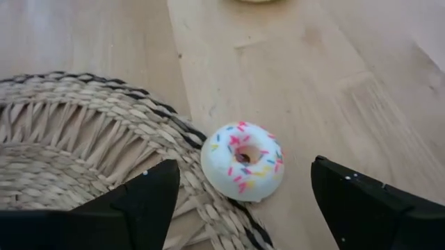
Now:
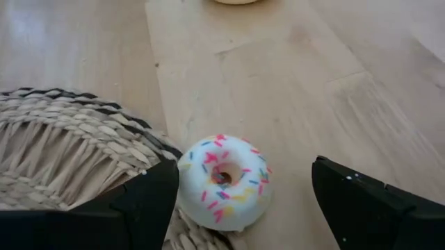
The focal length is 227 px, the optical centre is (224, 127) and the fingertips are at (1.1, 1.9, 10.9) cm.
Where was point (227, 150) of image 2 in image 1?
[248, 135]
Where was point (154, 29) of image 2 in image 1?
[175, 22]
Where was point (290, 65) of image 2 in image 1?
[303, 62]
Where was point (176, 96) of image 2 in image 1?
[198, 85]
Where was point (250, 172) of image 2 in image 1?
[268, 153]
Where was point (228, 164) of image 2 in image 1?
[248, 147]
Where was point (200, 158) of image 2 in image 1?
[226, 140]
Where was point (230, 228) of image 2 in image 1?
[251, 198]
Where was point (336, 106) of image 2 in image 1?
[342, 101]
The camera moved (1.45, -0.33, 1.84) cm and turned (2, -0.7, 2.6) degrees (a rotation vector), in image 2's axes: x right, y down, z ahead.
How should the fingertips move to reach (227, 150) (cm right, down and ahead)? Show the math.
Same point in image 1: (248, 135)
Lens distortion: small
Without the rotation = (248, 135) rotated by (-2, 0.7, -2.6) degrees = (251, 142)
Disparity in x = 251 - 227 = 24 px
Pixels from centre = 251 - 224 = 27 px
Depth = (focal length * move right - pixels from centre * move ahead) / disparity = (227 * 1.45 - 27 * 1.84) / 24 = (329.15 - 49.68) / 24 = 279.47 / 24 = 11.6 cm
Right of the camera = (x - centre x) * depth / focal length = (227 - 224) * 11.6 / 227 = 0.2 cm
Down from the camera = (y - centre y) * depth / focal length = (150 - 127) * 11.6 / 227 = 1.2 cm
From the fingertips = (right, down, depth) - fingertips = (0.2, 1.2, 11.6) - (1.1, 1.9, 10.9) = (-0.9, -0.7, 0.7) cm
If I closed now, would that point be between the fingertips? maybe
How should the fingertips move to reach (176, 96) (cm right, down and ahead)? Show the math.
Same point in image 1: (198, 85)
Lens distortion: small
Without the rotation = (198, 85) rotated by (-2, 0.7, -2.6) degrees = (199, 94)
Disparity in x = 199 - 176 = 23 px
Pixels from centre = 199 - 224 = -25 px
Depth = (focal length * move right - pixels from centre * move ahead) / disparity = (227 * 1.45 - (-25) * 1.84) / 23 = (329.15 - (-46)) / 23 = 375.15 / 23 = 16.3 cm
Right of the camera = (x - centre x) * depth / focal length = (176 - 224) * 16.3 / 227 = -3.4 cm
Down from the camera = (y - centre y) * depth / focal length = (96 - 127) * 16.3 / 227 = -2.2 cm
From the fingertips = (right, down, depth) - fingertips = (-3.4, -2.2, 16.3) - (1.1, 1.9, 10.9) = (-4.5, -4.1, 5.4) cm
If I closed now, would that point be between the fingertips? no
